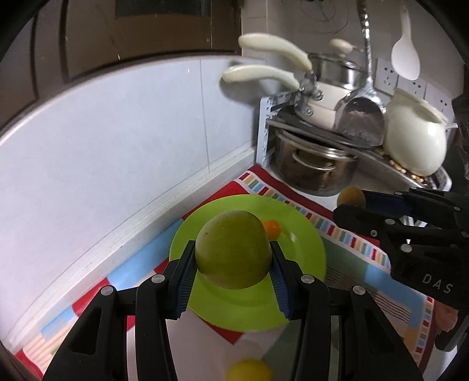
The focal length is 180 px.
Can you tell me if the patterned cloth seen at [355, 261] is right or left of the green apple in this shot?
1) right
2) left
1
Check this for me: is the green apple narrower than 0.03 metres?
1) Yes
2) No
2
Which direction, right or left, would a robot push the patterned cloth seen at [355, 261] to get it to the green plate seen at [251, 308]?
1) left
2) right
1
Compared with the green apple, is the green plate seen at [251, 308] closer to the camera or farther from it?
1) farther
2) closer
1
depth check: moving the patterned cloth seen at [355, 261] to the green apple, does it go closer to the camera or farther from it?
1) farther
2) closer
2
